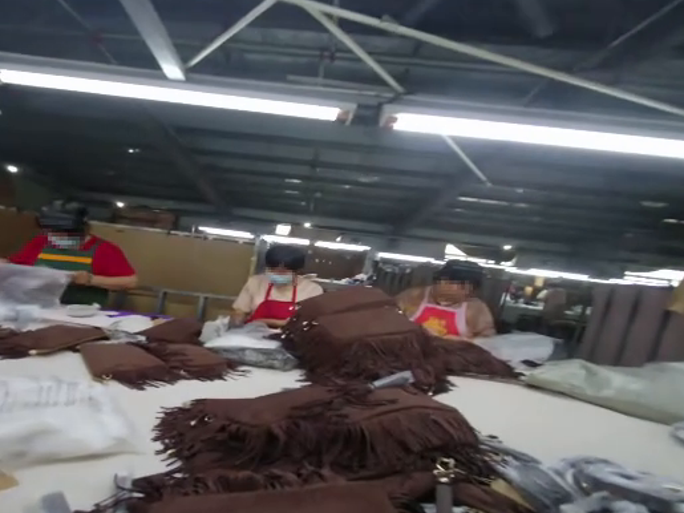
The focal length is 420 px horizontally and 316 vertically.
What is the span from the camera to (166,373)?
36.79 inches

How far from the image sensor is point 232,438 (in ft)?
1.976

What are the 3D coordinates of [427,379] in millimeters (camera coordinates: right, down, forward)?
(234, 460, 1166)

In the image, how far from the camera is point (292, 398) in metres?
0.734

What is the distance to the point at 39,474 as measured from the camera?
1.501ft

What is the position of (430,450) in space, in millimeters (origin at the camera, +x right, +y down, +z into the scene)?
(135, 396, 626)

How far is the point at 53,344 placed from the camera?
101.6 cm

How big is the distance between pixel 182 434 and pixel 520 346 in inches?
60.34

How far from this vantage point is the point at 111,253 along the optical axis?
196.5 cm

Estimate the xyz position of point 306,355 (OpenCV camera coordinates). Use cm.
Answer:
(-10.4, 38.1, 117.3)

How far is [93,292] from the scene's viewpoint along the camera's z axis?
194.9 cm

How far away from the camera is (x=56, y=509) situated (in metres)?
0.390

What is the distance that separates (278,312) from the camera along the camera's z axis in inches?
80.44
